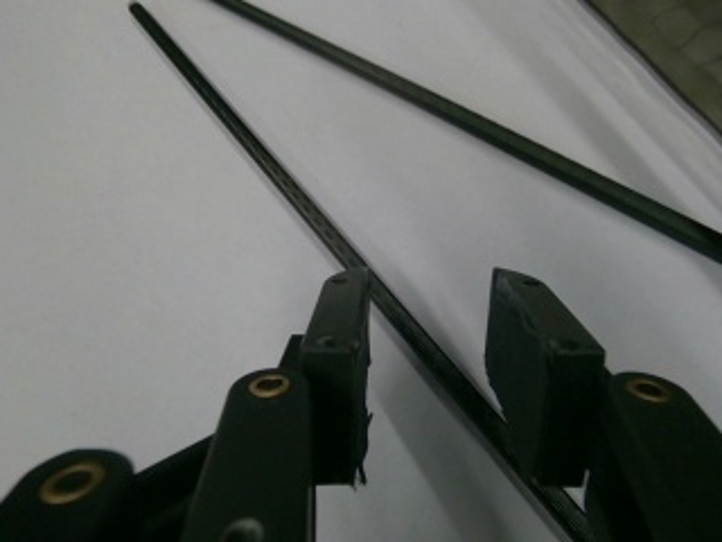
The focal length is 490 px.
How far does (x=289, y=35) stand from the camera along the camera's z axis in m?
0.151

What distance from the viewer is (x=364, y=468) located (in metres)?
0.112

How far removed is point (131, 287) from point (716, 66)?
0.531 feet

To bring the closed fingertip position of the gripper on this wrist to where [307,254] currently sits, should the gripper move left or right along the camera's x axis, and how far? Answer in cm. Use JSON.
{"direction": "left", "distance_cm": 2.7}

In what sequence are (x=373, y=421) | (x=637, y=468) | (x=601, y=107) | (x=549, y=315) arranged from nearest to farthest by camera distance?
(x=637, y=468), (x=549, y=315), (x=373, y=421), (x=601, y=107)

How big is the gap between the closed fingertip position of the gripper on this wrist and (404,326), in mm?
11

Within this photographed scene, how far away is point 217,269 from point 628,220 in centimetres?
10.9

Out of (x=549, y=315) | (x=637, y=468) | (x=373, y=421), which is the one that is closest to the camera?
(x=637, y=468)

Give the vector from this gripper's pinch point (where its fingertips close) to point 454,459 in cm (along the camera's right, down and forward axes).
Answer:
(0.8, 3.5, 0.0)

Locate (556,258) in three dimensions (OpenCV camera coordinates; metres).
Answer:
(0.050, -0.003, 0.124)

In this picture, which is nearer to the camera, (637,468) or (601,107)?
(637,468)

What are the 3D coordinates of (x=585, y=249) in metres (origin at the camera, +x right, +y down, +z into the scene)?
(0.058, -0.006, 0.124)

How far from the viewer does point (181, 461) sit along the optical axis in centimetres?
6.3

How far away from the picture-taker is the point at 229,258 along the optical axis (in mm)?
131

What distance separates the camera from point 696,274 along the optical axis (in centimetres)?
11.9

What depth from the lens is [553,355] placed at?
6.7 centimetres

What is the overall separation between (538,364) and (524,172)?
0.250ft

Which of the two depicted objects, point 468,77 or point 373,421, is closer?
point 373,421

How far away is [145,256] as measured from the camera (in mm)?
134

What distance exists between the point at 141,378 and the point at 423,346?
0.071 meters

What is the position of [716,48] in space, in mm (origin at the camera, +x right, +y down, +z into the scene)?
(89, -56, 118)

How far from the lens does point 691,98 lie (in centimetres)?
13.2

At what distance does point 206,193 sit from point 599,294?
0.108 meters

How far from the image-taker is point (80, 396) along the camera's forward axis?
123 mm

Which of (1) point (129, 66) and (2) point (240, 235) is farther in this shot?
(1) point (129, 66)

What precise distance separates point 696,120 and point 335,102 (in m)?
0.102

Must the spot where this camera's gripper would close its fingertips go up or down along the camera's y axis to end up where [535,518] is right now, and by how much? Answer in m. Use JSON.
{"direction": "down", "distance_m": 0.044}
